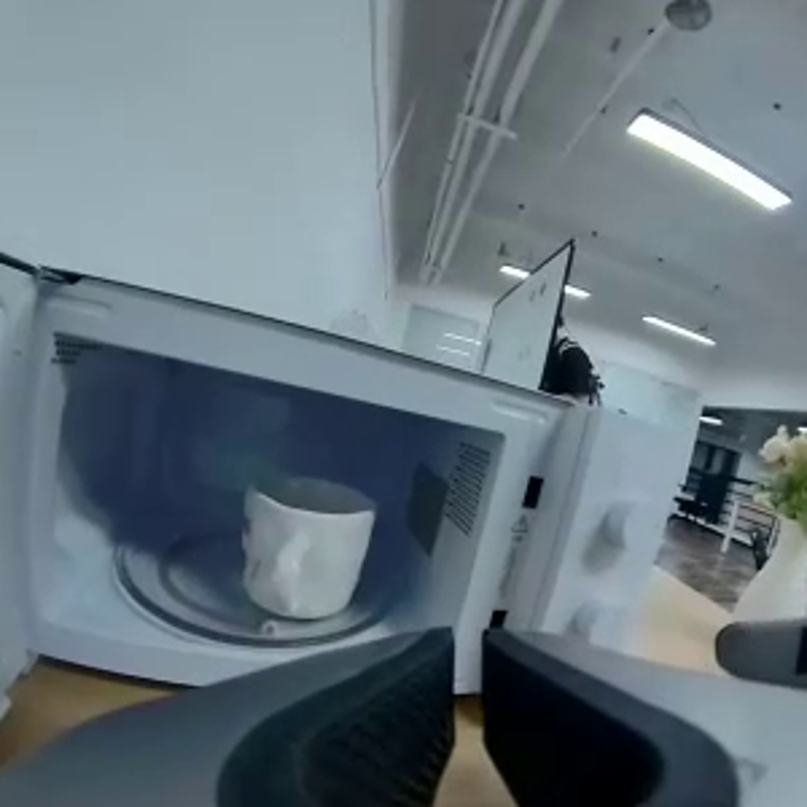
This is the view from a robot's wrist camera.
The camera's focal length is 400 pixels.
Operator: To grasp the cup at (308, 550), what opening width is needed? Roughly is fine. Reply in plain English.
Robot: The real-world width of the cup at (308, 550) is close to 9 cm.
